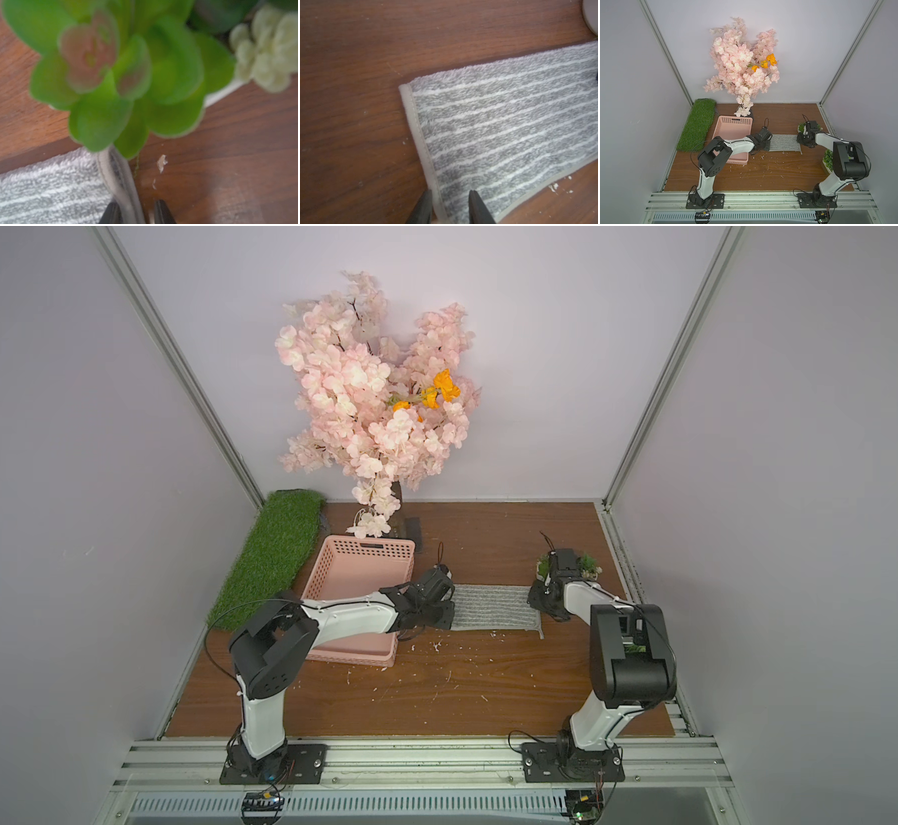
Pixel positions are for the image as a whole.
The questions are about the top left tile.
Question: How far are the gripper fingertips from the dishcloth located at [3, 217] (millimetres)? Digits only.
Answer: 111

